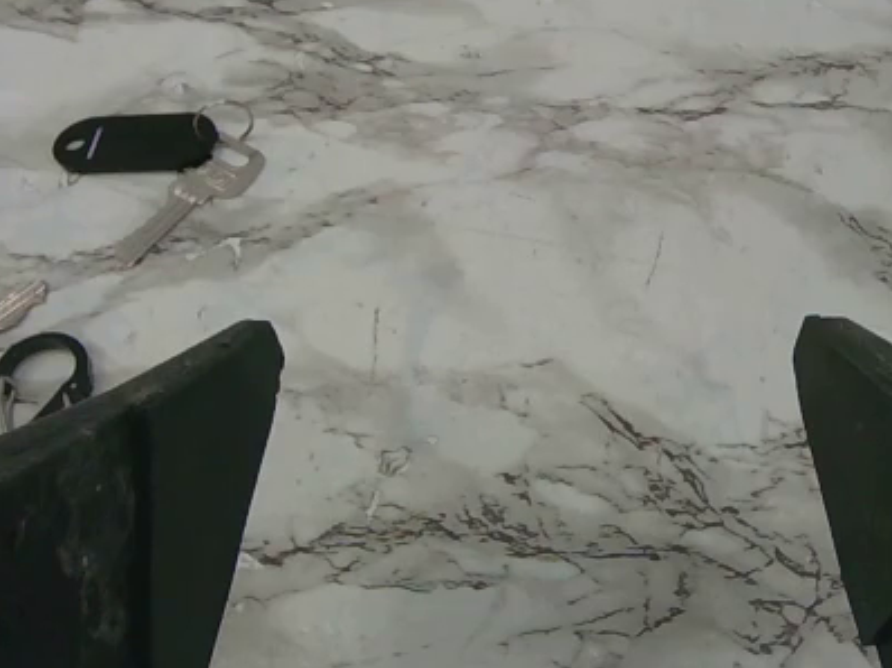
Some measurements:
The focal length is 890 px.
Q: Going sideways, which direction moves the gripper toward the black clip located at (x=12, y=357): right or left?
A: left
Q: Along the gripper's pointing axis, does a displacement of 0.06 meters bring the fingertips beyond the plane level with the black-tagged key? (Y/N)
A: N
Q: Is the black-tagged key to the left or right of the gripper in the image?
A: left
Q: Which is it in the photo: is the black clip up or down from the black-tagged key?
A: down
Q: Suppose the gripper extends 0.06 meters forward. Do the fingertips end up beyond the point level with the black clip? (Y/N)
A: Y
